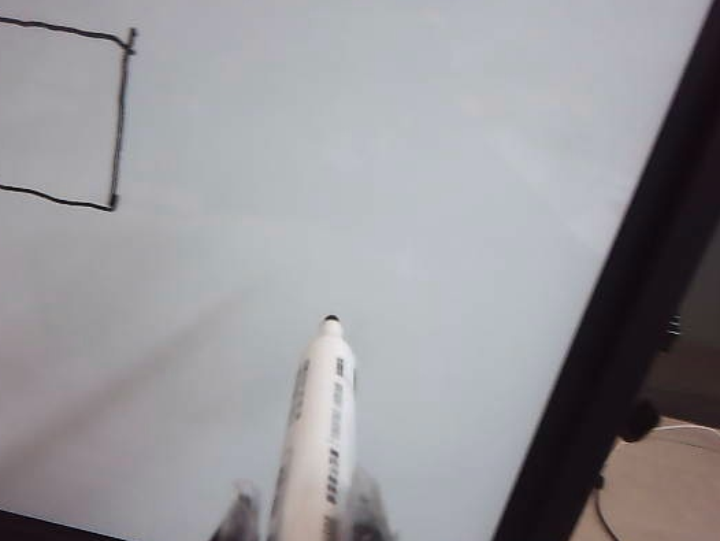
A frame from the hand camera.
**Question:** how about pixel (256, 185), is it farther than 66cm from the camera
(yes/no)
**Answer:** no

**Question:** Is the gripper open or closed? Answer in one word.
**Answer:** Closed

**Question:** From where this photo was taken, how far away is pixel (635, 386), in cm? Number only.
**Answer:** 31.0

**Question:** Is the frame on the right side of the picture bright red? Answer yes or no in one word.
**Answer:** No

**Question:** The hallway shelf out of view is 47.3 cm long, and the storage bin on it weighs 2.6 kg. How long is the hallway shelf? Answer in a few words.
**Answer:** 47.3 cm

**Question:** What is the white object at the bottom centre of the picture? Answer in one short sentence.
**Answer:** It is a white marker with a black tip.

